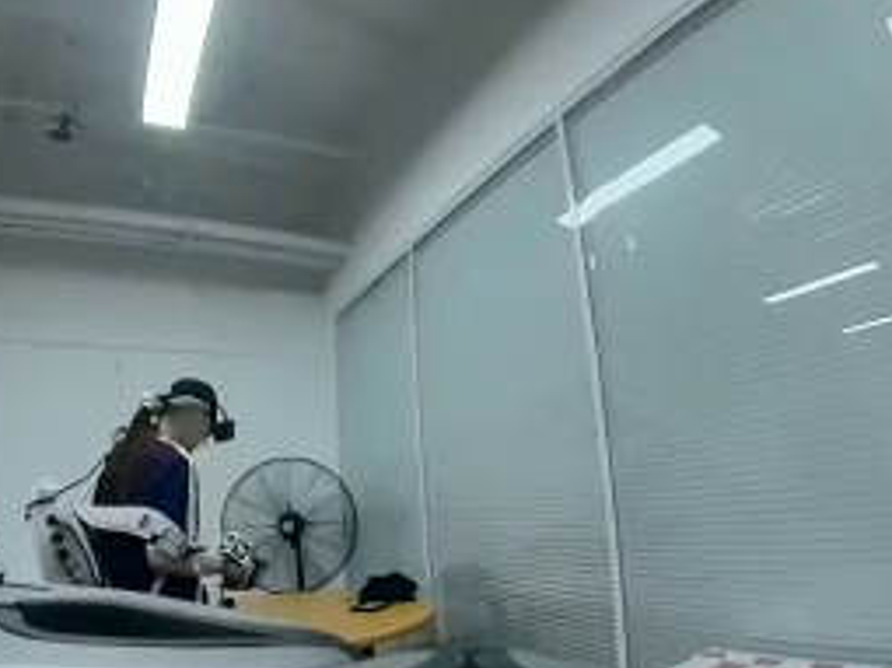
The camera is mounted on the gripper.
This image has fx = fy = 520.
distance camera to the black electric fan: 2.89 m.
